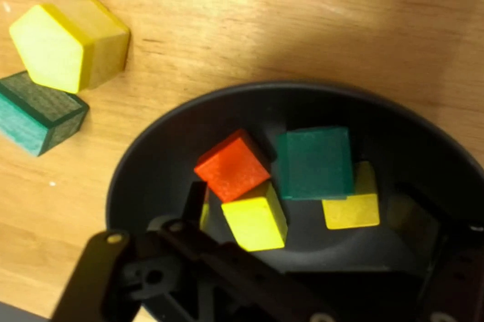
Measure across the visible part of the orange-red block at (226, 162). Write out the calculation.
Actual span ~ 2.9 cm
Opposite edges: (215, 146), (247, 191)
Span in the image = sqrt((247 - 215)**2 + (191 - 146)**2) = 55 px
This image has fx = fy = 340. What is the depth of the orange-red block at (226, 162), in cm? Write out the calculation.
Depth = focal length * actual span / span in the image = 340 * 2.9 / 55 = 17.9 cm
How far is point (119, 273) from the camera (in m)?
0.094
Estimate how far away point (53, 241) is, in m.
0.308
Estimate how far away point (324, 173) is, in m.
0.155
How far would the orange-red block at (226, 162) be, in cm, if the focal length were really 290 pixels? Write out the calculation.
Depth = focal length * actual span / span in the image = 290 * 2.9 / 55 = 15.3 cm
